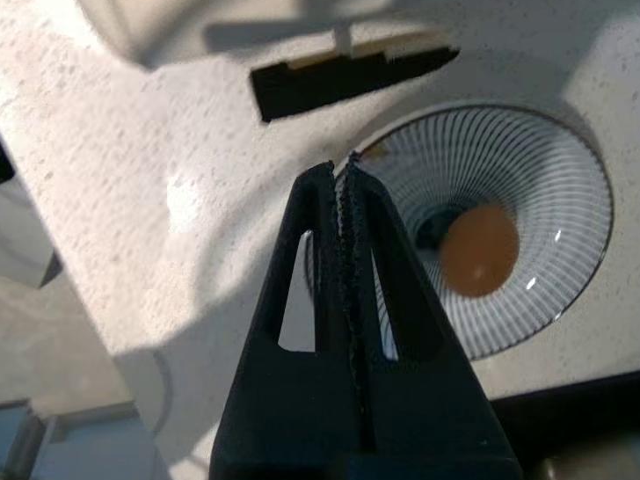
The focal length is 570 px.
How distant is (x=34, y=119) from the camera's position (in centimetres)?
28.8

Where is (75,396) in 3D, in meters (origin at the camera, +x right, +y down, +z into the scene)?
(-0.653, 0.419, 1.496)

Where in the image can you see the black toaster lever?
(350, 81)

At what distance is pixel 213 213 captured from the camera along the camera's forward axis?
13.33 inches

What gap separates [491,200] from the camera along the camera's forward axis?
1.131 feet

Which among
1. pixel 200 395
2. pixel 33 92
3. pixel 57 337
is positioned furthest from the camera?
pixel 57 337

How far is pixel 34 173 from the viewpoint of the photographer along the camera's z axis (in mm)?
307

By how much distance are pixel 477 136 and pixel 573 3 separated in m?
0.085

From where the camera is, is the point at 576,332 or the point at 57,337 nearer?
the point at 576,332

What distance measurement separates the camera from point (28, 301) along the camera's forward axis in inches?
52.81

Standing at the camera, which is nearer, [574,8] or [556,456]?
[574,8]

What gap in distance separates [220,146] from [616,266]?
280 millimetres

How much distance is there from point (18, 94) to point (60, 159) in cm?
4.0

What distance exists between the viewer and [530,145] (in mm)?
319

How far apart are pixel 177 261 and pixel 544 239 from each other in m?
0.229

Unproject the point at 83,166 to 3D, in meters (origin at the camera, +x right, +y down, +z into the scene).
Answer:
(-0.132, -0.040, 0.307)

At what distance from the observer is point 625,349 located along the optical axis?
17.68 inches

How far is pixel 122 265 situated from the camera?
0.353 metres
